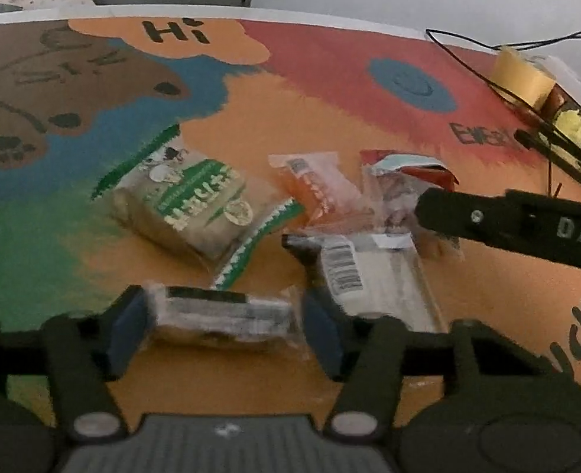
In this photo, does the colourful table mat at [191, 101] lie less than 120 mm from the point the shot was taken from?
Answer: no
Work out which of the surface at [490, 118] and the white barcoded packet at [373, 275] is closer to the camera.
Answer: white barcoded packet at [373, 275]
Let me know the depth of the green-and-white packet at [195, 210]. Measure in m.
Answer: 0.179
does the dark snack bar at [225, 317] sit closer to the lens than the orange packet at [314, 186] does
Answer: yes
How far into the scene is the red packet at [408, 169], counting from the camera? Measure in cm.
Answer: 25.7
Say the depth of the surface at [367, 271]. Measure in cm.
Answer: 17.8
